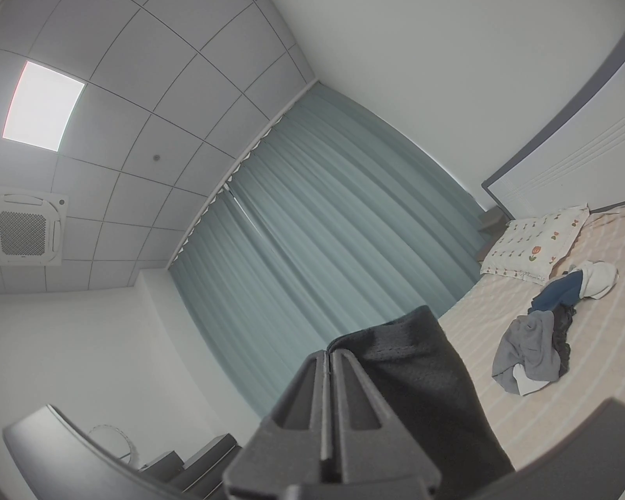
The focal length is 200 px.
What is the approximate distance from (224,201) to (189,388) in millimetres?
2323

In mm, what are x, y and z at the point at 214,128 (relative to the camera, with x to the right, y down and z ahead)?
(-994, -1207, 1744)

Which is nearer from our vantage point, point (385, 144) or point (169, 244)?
point (385, 144)

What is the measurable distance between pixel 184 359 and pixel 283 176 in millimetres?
2433

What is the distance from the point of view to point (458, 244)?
1.433m

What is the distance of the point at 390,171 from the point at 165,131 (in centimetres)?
205.6

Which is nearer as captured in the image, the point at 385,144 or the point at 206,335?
the point at 385,144

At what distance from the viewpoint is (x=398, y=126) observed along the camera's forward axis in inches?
60.67

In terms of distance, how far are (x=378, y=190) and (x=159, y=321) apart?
9.685ft

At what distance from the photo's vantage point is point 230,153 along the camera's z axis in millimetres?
2126

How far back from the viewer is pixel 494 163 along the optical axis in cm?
88.0

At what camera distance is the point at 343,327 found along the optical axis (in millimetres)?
1768

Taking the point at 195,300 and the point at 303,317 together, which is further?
the point at 195,300

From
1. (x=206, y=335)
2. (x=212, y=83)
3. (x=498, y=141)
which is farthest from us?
(x=206, y=335)

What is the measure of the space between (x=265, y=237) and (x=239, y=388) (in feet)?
6.389

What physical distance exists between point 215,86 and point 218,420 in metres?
3.390

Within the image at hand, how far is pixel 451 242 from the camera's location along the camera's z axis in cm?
145.5

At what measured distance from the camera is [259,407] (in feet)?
6.871

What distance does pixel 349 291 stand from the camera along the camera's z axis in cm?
176.0

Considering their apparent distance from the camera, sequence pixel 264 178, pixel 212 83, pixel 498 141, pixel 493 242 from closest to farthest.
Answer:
pixel 498 141 → pixel 493 242 → pixel 212 83 → pixel 264 178

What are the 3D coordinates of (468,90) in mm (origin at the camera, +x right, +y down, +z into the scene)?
(753, -782, 653)

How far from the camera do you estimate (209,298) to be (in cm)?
241.4

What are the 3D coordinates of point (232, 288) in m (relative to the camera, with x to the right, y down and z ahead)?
(-0.930, 0.444, 2.262)
